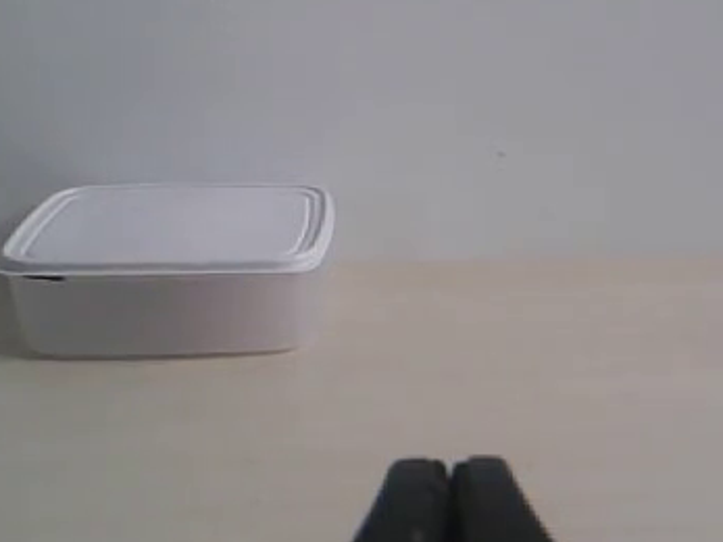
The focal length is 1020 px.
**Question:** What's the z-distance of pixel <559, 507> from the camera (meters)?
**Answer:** 0.475

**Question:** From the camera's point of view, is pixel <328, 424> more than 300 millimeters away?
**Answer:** Yes.

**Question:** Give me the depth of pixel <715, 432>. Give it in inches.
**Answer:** 20.7

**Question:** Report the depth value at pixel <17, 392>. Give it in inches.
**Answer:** 23.0

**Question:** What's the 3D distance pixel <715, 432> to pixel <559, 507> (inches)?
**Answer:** 4.3

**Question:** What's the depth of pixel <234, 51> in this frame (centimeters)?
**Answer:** 64.7

